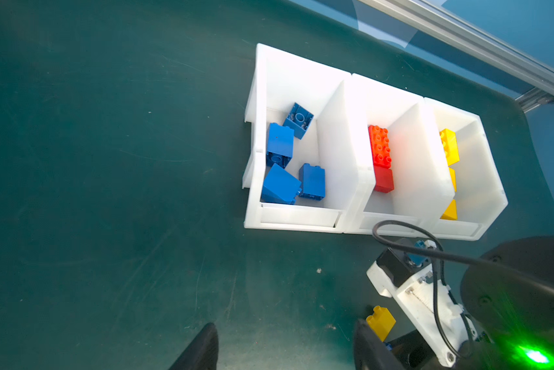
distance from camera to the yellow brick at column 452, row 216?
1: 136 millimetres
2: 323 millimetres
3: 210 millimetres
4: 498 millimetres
2
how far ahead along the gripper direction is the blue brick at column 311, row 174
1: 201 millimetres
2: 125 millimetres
1
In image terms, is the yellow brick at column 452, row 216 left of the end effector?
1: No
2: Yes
1
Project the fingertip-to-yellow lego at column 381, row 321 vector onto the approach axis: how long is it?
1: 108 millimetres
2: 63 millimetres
1
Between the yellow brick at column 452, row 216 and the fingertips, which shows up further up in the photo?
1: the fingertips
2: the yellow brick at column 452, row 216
2
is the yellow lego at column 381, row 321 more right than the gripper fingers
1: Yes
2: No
1
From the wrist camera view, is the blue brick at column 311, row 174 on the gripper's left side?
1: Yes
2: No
2
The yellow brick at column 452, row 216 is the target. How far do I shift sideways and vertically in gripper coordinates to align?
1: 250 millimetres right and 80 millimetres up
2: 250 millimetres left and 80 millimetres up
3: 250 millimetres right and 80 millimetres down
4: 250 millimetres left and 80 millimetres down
3
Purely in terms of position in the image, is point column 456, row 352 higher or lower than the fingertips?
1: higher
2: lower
2
